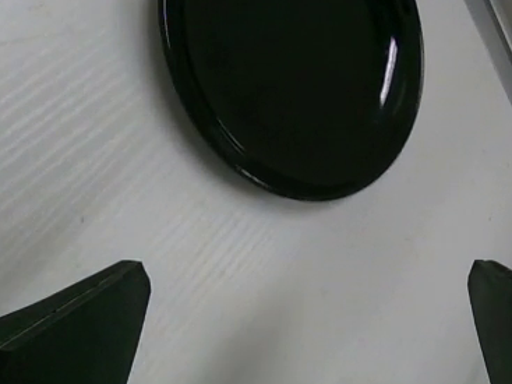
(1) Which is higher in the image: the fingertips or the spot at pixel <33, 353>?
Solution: the fingertips
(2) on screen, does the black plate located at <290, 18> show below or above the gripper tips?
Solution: above
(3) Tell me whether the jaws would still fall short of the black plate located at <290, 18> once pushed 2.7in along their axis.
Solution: yes
